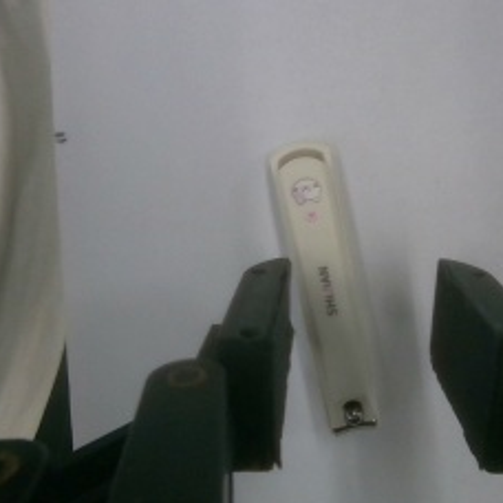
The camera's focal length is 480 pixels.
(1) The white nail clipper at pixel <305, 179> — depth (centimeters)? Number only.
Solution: 12.1
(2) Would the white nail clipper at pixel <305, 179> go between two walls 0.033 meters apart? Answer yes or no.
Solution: Yes.
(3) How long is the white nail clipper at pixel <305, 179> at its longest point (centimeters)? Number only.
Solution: 7.1
